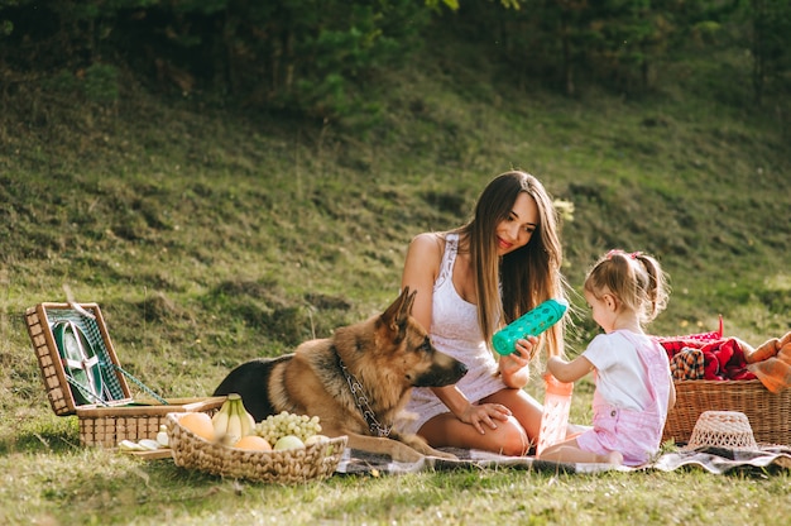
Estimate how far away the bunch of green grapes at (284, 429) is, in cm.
445.7
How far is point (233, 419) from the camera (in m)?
4.449
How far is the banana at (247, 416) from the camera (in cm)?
449.8
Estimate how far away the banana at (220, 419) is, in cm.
444.5
